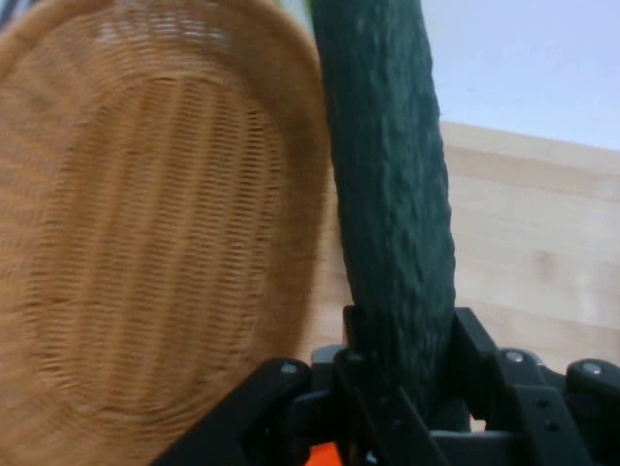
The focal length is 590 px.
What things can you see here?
A cucumber, a wicker basket, a wooden surface and a black gripper.

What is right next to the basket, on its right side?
A long dark green cucumber is right next to the basket.

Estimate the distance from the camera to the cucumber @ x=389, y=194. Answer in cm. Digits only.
14.9

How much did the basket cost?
The photo doesn't show what the basket cost, so I can't tell.

